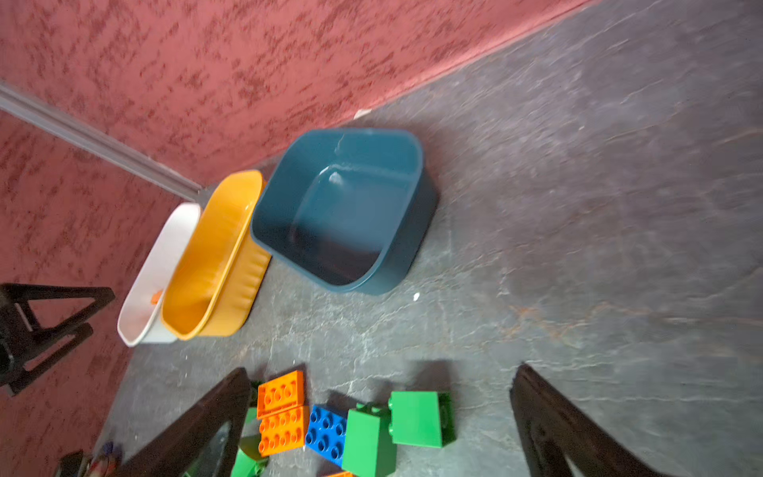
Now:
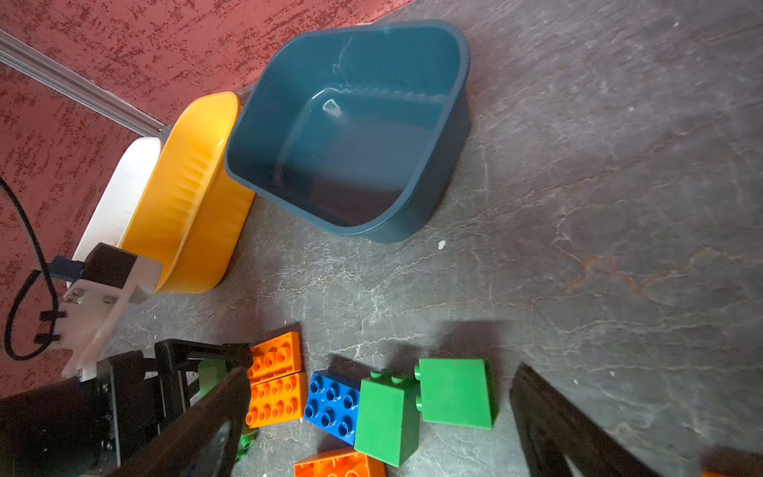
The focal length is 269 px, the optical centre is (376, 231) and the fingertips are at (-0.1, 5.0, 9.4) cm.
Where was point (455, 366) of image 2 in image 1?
[416, 397]
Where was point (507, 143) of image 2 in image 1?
[465, 214]
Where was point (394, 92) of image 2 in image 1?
[381, 171]
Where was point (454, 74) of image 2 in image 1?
[415, 168]
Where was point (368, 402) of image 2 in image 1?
[352, 428]
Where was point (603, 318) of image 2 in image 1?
[532, 358]
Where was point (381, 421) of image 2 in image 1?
[361, 444]
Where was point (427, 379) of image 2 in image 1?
[397, 408]
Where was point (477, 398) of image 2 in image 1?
[432, 423]
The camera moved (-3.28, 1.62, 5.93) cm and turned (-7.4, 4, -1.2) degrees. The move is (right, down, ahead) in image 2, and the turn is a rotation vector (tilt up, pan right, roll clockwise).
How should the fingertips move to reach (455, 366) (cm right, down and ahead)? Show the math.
In image 1: (416, 397)
Lens distortion: small
Corrected for the turn = (416, 397) rotated by (7.4, -4, 1.2) degrees = (392, 352)
Shift in x = 392 − 455 = -63 px
Pixels from centre = 392 − 376 = 16 px
Depth = (focal length × move right − pixels from centre × move ahead) / shift = (269 × (-3.28) − 16 × 5.93) / (-63) = (-882.32 − 94.88) / (-63) = -977.2 / (-63) = 15.5 cm
Right of the camera ≈ 4.6 cm
Down from the camera ≈ 7.3 cm
Offset = (right, down, depth) − fingertips = (4.6, 7.3, 15.5) − (-0.1, 5.0, 9.4) = (4.7, 2.3, 6.1) cm
Is that point where the fingertips would close? no
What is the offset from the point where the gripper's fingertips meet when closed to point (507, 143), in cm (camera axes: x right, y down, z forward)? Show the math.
In image 1: (465, 214)
Lens distortion: small
Corrected for the turn = (465, 214) rotated by (7.4, -4, 1.2) degrees = (447, 181)
Shift in x = 447 − 507 = -60 px
Pixels from centre = 447 − 376 = 71 px
Depth = (focal length × move right − pixels from centre × move ahead) / shift = (269 × (-3.28) − 71 × 5.93) / (-60) = (-882.32 − 421.03) / (-60) = -1303.35 / (-60) = 21.7 cm
Right of the camera ≈ 10.6 cm
Down from the camera ≈ -6.7 cm
Offset = (right, down, depth) − fingertips = (10.6, -6.7, 21.7) − (-0.1, 5.0, 9.4) = (10.7, -11.7, 12.3) cm
Is that point where the fingertips would close? no
